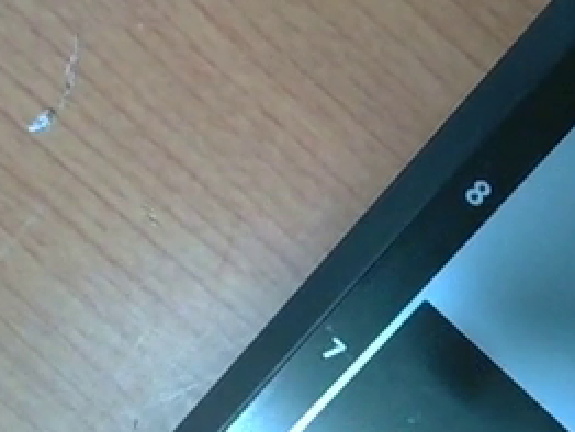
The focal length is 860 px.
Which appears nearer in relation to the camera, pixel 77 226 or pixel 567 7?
pixel 567 7

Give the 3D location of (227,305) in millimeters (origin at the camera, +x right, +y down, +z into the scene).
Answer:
(-10, 15, 150)

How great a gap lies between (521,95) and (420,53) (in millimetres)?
25

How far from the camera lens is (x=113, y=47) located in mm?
151

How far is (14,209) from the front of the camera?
6.35 inches

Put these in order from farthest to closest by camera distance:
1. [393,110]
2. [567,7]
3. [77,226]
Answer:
1. [77,226]
2. [393,110]
3. [567,7]

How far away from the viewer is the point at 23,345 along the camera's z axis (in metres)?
0.16

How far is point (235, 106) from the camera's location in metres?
0.14

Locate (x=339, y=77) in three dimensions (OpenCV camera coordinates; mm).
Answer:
(8, -22, 138)

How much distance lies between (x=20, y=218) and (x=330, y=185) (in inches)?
2.32

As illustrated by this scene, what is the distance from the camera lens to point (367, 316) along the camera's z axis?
124mm

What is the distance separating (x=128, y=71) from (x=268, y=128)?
0.088ft

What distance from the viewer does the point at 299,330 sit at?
0.423ft

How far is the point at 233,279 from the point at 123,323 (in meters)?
0.02

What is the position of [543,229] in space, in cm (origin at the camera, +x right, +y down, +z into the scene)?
(3.5, 0.2, 11.4)

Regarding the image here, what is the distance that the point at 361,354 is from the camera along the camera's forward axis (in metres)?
0.12

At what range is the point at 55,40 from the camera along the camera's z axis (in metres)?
0.15

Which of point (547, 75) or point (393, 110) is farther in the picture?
point (393, 110)

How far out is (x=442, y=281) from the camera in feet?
0.39

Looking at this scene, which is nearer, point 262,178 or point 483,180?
point 483,180

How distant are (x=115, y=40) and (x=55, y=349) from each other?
5.7 centimetres

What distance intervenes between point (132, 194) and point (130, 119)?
13 mm

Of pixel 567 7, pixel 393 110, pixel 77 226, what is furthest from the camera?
pixel 77 226
